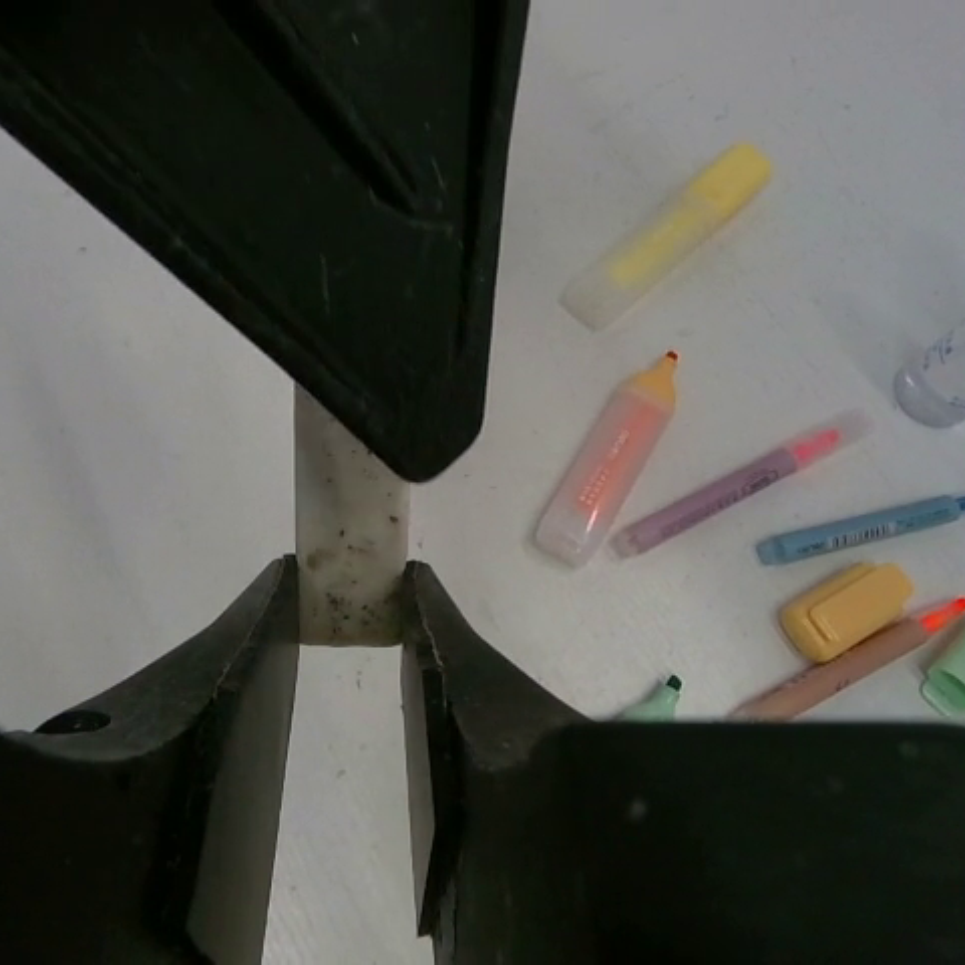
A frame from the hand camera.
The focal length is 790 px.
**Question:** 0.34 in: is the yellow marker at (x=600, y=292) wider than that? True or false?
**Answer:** True

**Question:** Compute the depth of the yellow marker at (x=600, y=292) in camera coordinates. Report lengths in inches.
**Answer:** Approx. 13.3 in

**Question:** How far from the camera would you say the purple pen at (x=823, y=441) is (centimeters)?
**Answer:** Approx. 31.9 cm

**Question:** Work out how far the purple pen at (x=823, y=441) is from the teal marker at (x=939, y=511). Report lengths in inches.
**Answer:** Approx. 2.0 in

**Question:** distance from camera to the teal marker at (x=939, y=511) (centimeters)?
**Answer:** Approx. 30.5 cm

